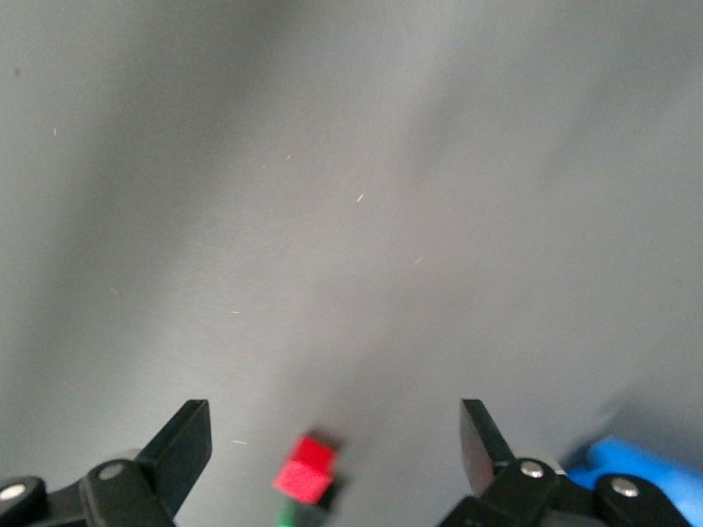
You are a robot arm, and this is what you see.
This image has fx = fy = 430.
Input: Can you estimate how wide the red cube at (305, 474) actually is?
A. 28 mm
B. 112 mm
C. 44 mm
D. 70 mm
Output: C
